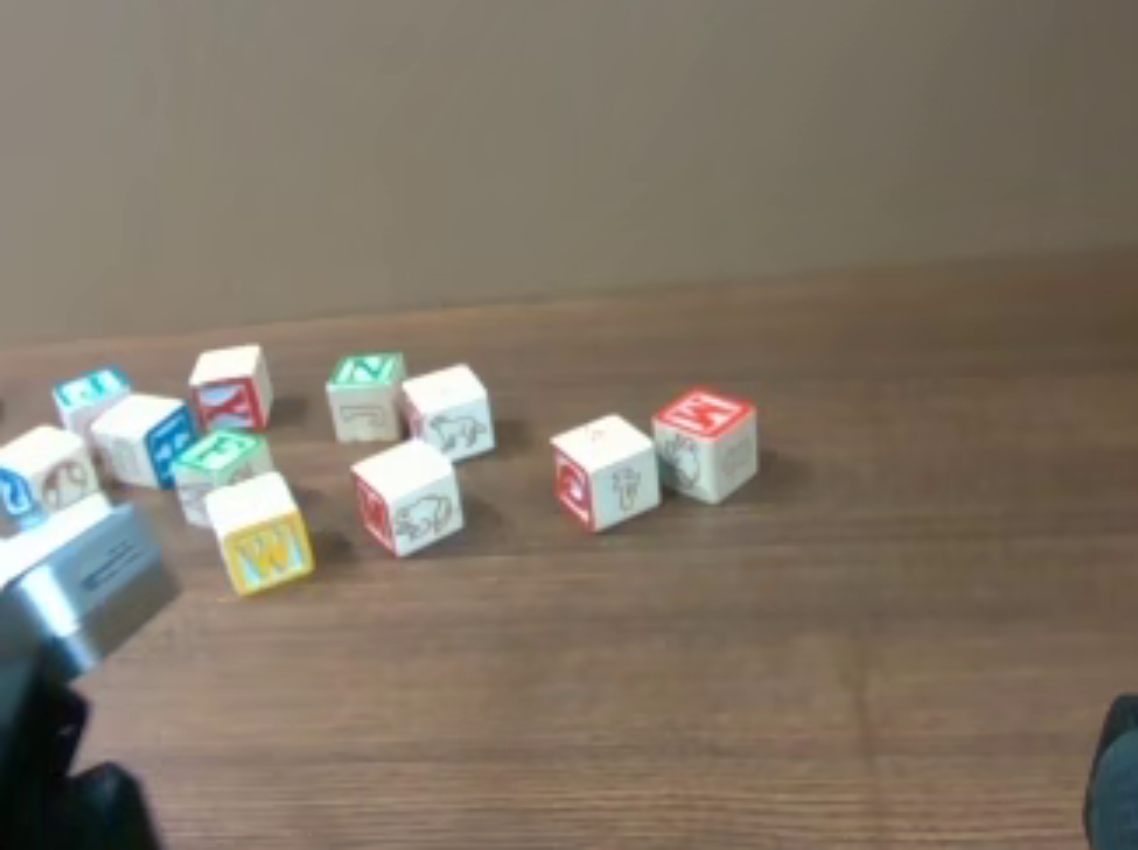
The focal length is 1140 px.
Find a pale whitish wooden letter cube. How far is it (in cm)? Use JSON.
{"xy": [407, 487], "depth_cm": 42.7}
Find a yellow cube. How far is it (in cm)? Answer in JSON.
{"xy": [253, 508], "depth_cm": 42.1}
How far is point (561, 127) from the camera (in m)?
0.598
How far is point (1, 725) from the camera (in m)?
0.166
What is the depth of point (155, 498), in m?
0.493
